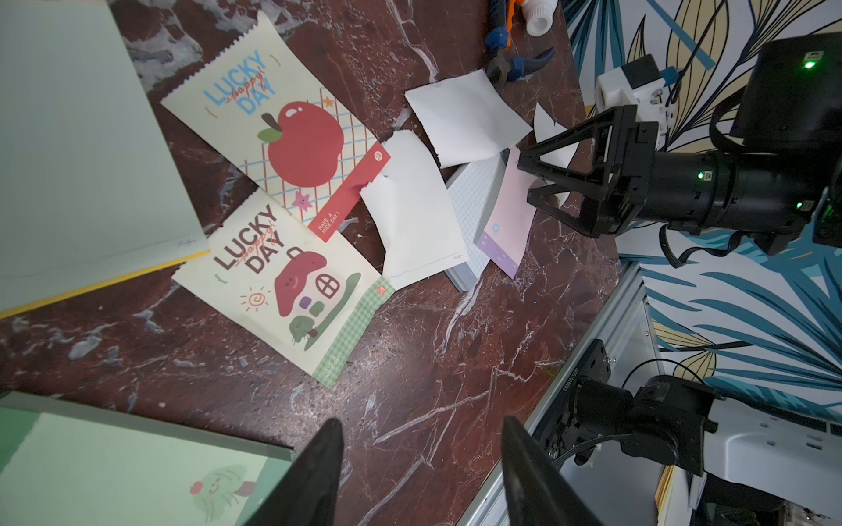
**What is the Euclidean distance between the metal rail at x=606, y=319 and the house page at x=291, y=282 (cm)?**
Roughly 51.6 centimetres.

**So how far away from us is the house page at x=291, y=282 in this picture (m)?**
Depth: 0.216 metres.

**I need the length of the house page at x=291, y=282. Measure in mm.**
Probably 122 millimetres.

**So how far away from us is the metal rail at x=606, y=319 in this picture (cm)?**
It's about 51.0 centimetres away.

